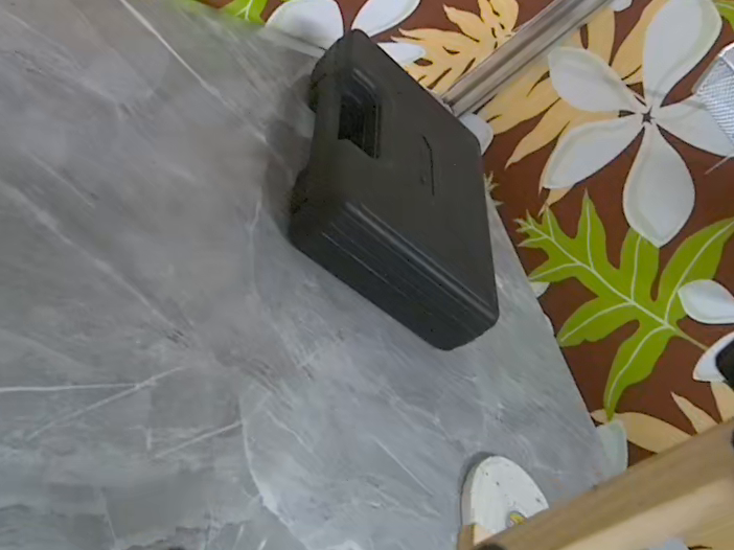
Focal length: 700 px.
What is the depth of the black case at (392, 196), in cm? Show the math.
Physical size: about 19.9 cm
Endpoints: (315, 125), (496, 291)
Apparent size = sqrt((496 - 315)^2 + (291 - 125)^2) = 246 px
Depth = focal length * physical size / apparent size = 700 * 19.9 / 246 = 56.6 cm
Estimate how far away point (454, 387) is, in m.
0.595
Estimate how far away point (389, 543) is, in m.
0.455
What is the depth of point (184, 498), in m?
0.372
